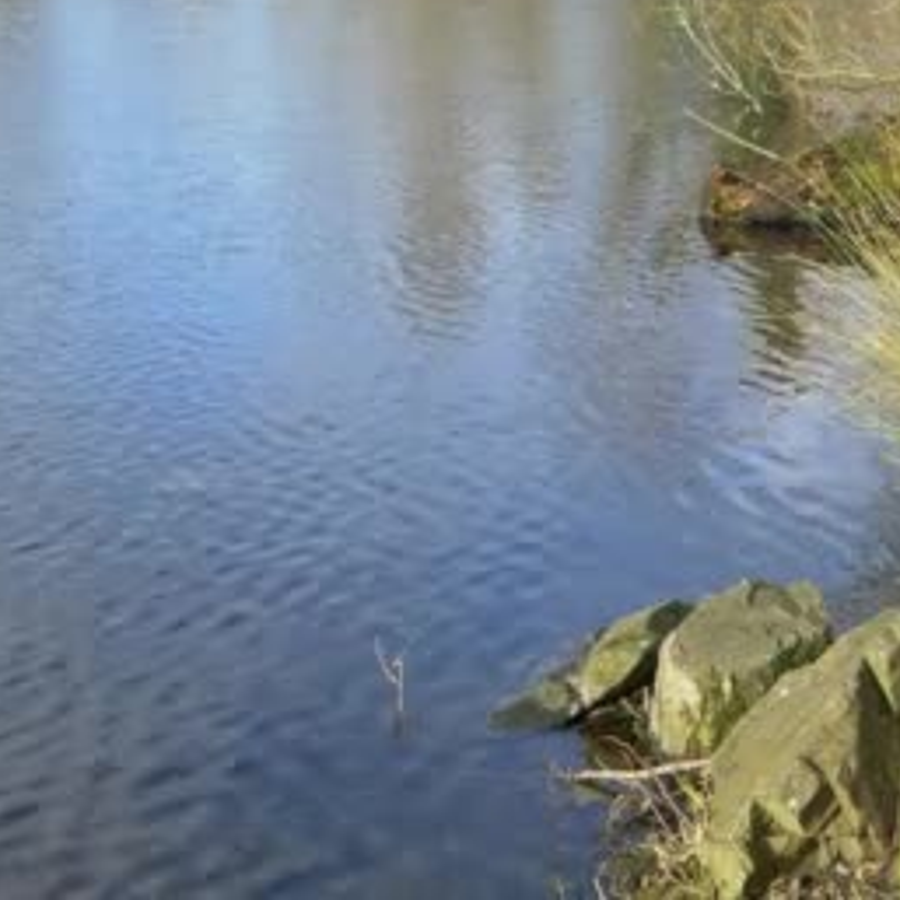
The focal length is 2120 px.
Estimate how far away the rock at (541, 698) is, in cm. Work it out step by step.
Opposite edges: (490, 724), (572, 681)
Physical size ≈ 35.4 cm
Apparent size = √((572 − 490)² + (724 − 681)²) = 93 px
Depth = focal length × physical size ÷ apparent size = 2120 × 35.4 ÷ 93 = 807.0 cm
